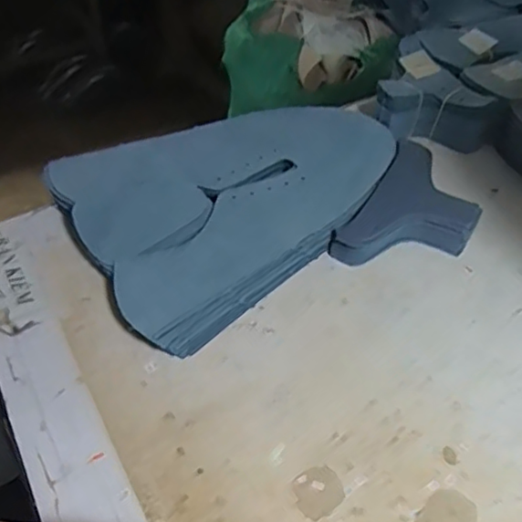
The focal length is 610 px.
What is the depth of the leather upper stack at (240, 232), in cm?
52.4
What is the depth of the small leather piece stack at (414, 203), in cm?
51.6
